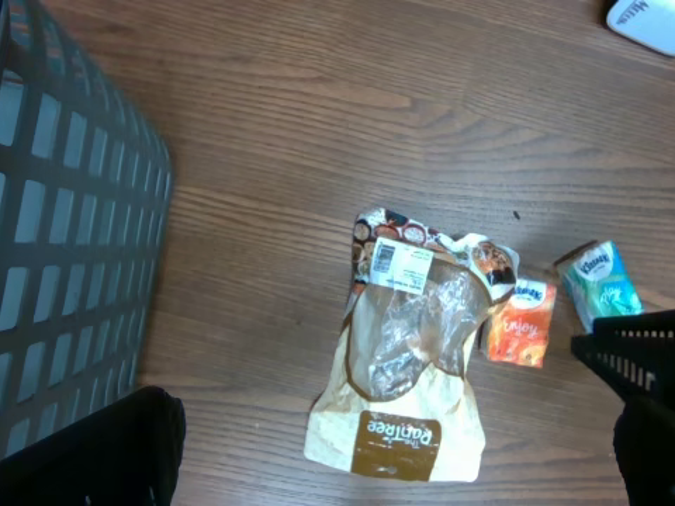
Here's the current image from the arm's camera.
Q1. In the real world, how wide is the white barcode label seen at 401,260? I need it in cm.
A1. 4.6 cm

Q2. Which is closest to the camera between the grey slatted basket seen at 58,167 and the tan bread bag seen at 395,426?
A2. the grey slatted basket

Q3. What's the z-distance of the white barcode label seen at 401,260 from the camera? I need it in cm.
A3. 38.0 cm

